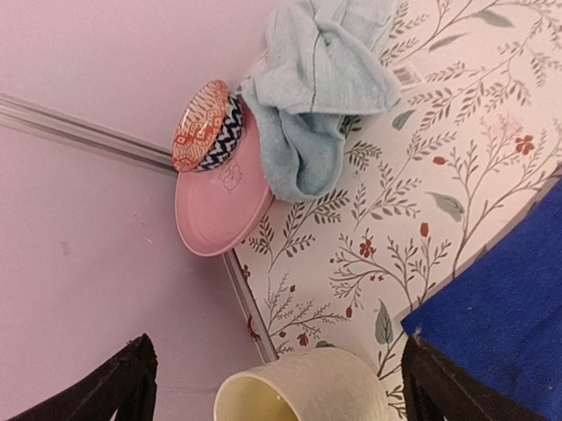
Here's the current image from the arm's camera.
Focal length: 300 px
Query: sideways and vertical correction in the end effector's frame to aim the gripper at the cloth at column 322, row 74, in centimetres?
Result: right: 3.4 centimetres / up: 8.6 centimetres
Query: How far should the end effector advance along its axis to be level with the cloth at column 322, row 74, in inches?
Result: 7.2 inches
